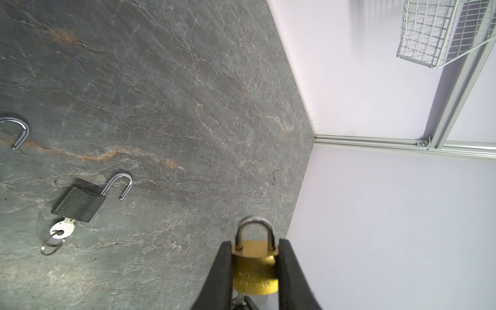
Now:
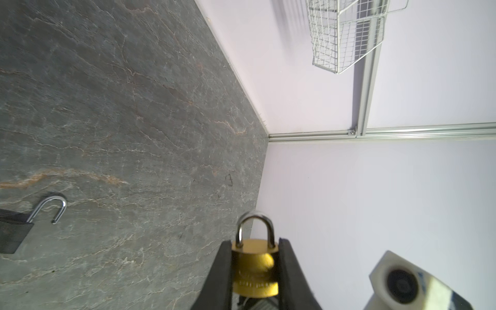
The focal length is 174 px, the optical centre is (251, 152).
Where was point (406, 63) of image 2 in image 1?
out of view
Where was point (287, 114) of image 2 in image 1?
[341, 114]
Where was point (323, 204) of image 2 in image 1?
[374, 222]
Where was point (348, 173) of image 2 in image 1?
[411, 191]
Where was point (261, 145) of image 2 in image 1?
[307, 145]
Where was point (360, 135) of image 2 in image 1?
[435, 147]
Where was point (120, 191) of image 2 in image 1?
[176, 176]
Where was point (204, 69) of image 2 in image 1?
[262, 59]
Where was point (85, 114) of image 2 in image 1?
[155, 96]
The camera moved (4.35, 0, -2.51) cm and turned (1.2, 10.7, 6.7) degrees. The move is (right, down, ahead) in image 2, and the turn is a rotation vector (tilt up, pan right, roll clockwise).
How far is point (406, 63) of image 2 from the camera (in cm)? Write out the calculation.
Match in image 1: out of view, so can't triangulate
Depth by eye ≈ 45.6 cm
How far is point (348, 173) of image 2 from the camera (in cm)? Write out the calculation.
Match in image 1: (411, 191)
Lens distortion: small
Corrected for the turn = (411, 191) rotated by (-1.2, -10.7, -6.7) degrees = (363, 175)
Parallax in x = 363 - 348 = 15 px
Pixels from centre = 363 - 251 = 112 px
Depth = (focal length × move right - pixels from centre × move ahead) / parallax = (174 × 4.35 - 112 × (-2.51)) / 15 = (756.9 - (-281.12)) / 15 = 1038.02 / 15 = 69.2 cm
